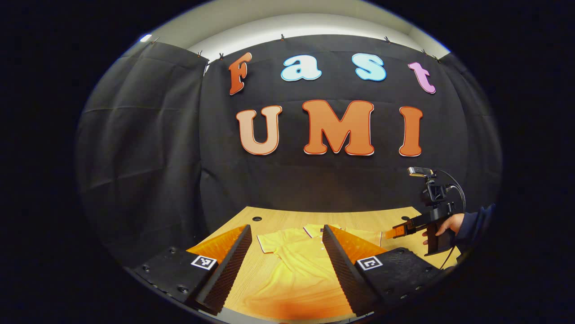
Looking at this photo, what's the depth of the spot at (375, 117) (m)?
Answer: 0.616 m
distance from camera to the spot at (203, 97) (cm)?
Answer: 79.4 cm
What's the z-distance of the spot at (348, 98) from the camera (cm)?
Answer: 64.1 cm
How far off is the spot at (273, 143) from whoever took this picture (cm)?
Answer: 82.3 cm
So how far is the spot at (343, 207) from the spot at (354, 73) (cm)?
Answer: 89.6 cm
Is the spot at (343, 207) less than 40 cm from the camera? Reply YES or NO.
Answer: NO
